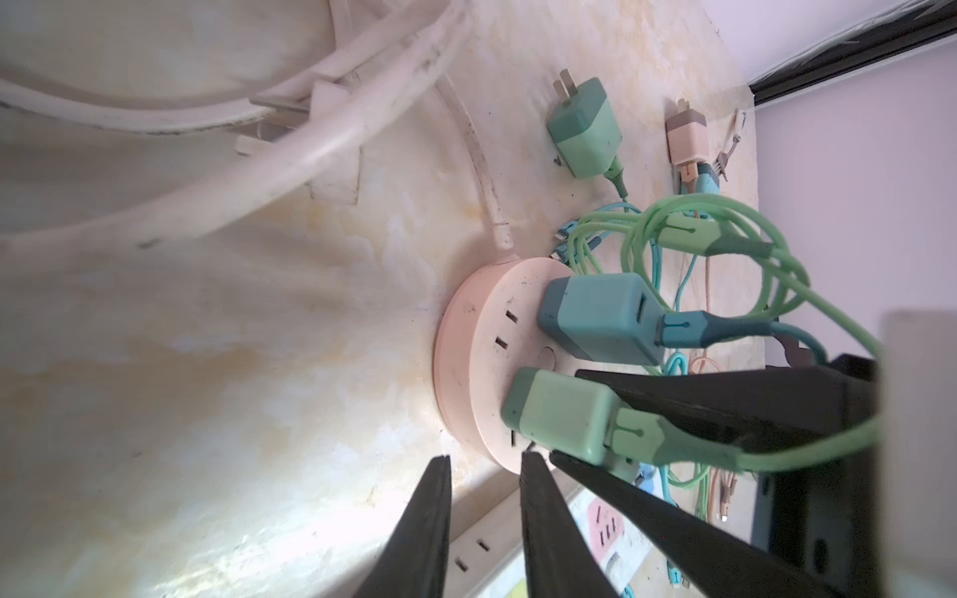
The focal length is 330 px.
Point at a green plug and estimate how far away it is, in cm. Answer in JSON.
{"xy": [583, 125], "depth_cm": 20.7}
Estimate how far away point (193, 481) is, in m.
0.104
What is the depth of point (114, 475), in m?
0.093
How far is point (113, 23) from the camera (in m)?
0.096
